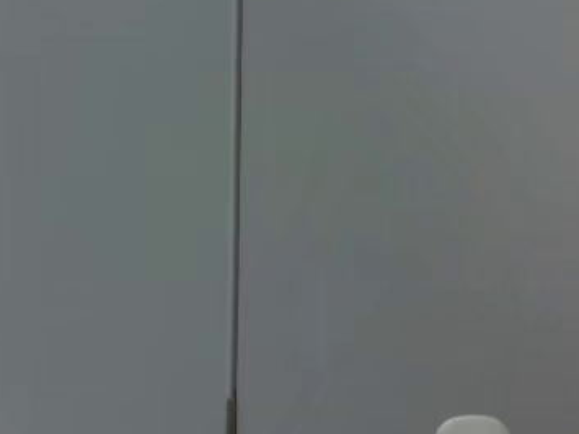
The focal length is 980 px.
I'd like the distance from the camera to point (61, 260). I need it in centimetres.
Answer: It's 53.1 cm away.
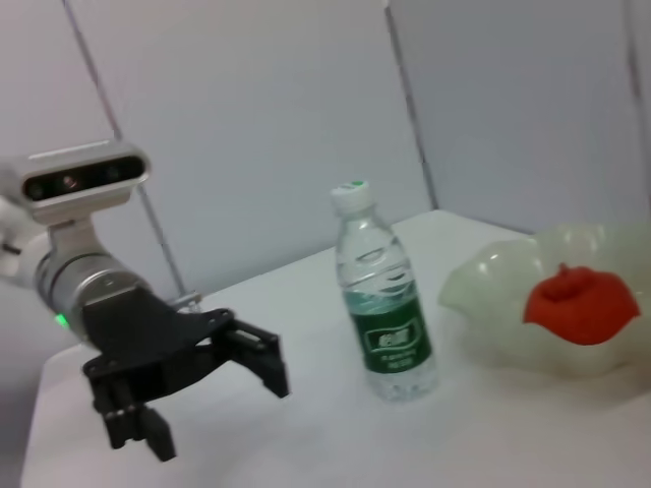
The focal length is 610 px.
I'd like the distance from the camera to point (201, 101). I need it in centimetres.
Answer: It's 81.7 cm away.
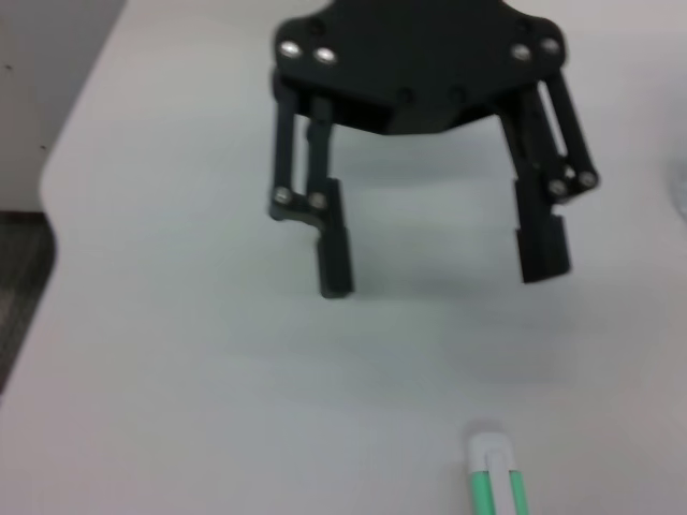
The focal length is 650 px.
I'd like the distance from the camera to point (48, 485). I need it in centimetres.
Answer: It's 21.0 cm away.
